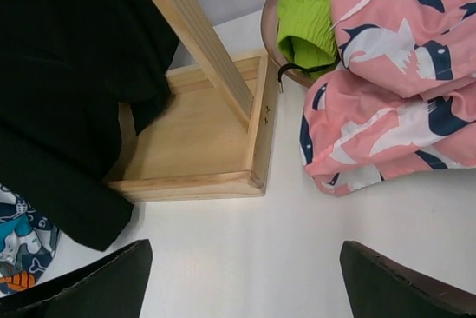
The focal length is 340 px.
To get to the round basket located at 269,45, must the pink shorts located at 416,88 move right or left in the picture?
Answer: left
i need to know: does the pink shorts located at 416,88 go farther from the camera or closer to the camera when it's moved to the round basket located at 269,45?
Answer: farther
